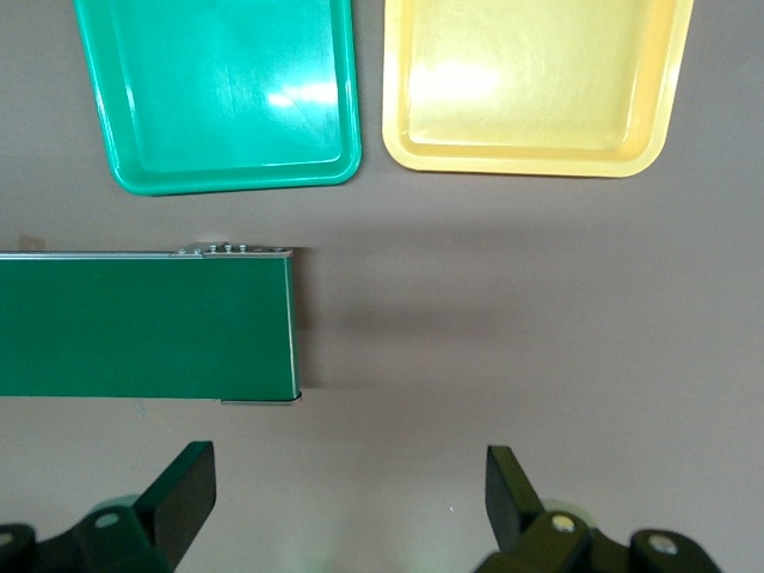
What's the planar correction from the current tool axis to the yellow tray at (503, 86)?
Answer:
right by 5.0 in, up by 8.7 in
What about the green tray at (223, 96), within 9 in of the jaw tips?
Answer:
no
